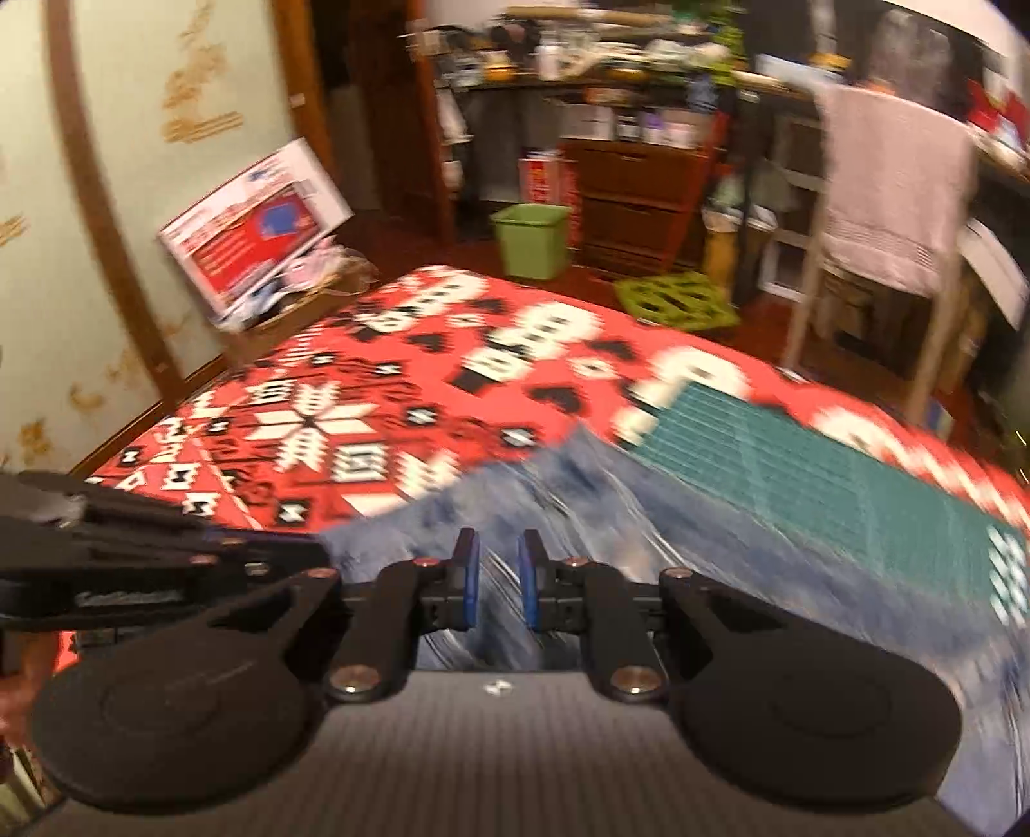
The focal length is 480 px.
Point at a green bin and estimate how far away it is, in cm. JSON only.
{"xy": [531, 239], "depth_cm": 152.4}
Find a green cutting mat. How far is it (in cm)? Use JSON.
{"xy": [804, 476], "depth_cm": 23.6}
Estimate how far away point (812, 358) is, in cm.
111.2
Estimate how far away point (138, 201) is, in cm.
97.2
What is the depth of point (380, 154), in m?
2.294
